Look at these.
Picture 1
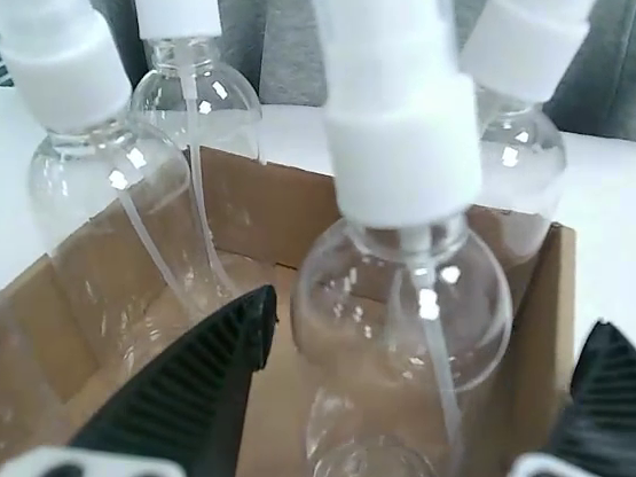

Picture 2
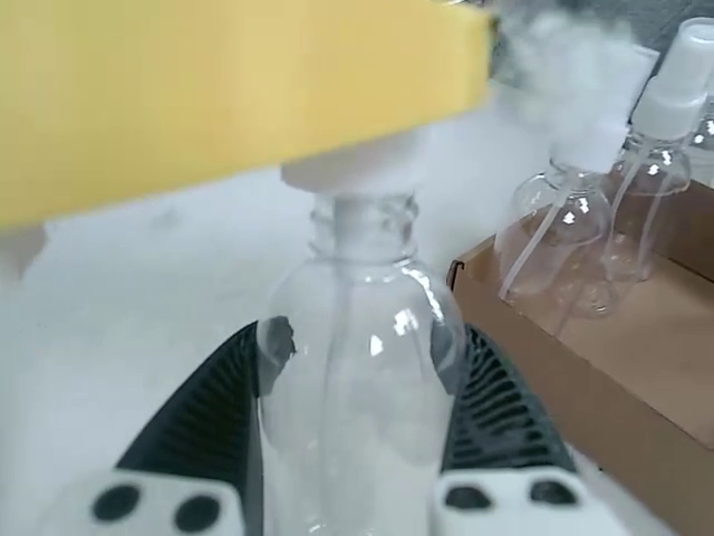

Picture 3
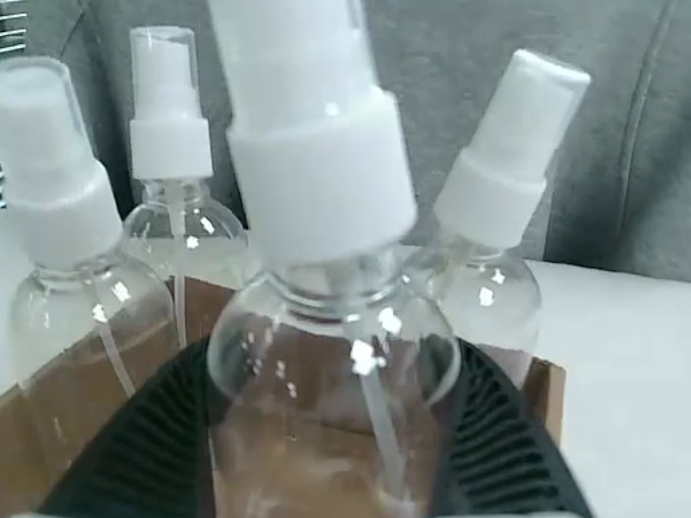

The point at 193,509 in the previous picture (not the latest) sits 7.3 cm from the camera.
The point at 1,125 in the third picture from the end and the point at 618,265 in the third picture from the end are 38.0 cm apart.
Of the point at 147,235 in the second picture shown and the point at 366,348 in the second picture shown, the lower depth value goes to the point at 366,348 in the second picture shown.
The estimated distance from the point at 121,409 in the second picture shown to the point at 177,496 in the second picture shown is 19.4 cm.
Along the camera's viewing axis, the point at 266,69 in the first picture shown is 32.7 cm out.
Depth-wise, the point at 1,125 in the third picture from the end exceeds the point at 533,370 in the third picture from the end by 20.8 cm.
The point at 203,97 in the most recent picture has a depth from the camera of 35.7 cm.
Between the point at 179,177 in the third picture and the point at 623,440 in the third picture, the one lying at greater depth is the point at 623,440 in the third picture.
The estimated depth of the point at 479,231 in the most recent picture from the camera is 14.5 cm.
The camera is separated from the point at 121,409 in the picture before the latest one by 24.2 cm.
